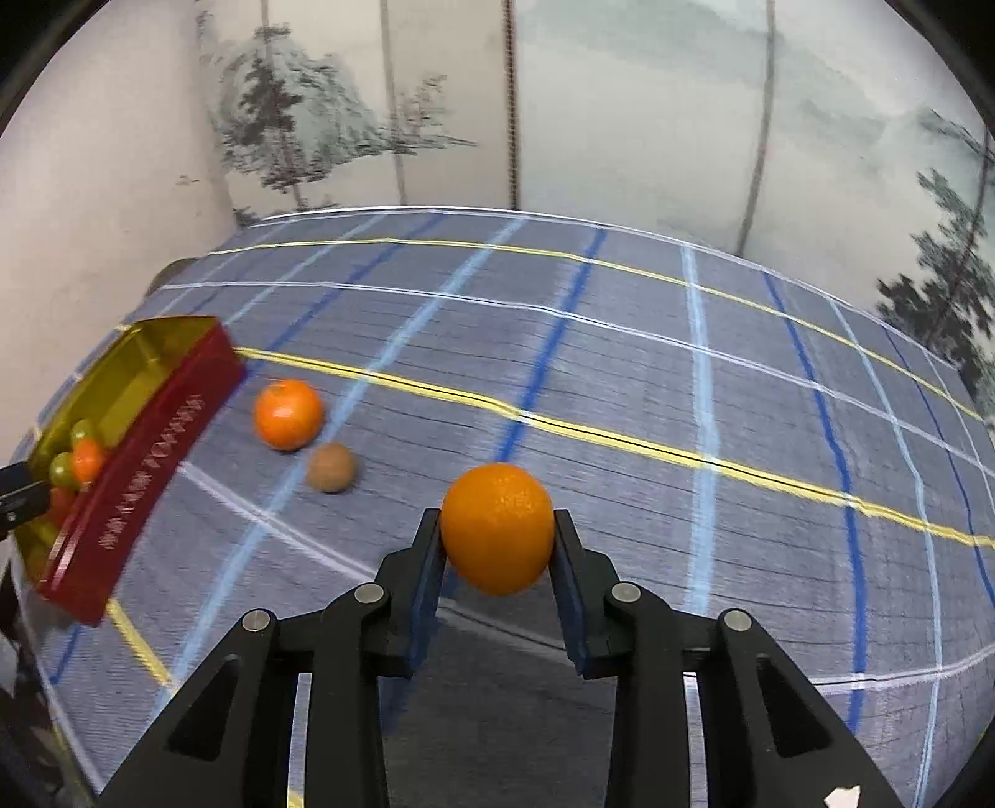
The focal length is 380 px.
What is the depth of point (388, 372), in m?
0.236
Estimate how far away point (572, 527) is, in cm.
10.2
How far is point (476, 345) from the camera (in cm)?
25.1
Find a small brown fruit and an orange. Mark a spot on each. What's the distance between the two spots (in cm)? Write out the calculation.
Small brown fruit: pixel (333, 464), depth ≈ 16.7 cm
Orange: pixel (495, 523), depth ≈ 9.8 cm
Difference in the image plane ≈ 7.6 cm
Depth difference = 16.7 - 9.8 = 6.9 cm
Straight-line distance = sqrt(difference in the image plane^2 + depth difference^2) = sqrt(7.6^2 + 6.9^2) = 10.3 cm
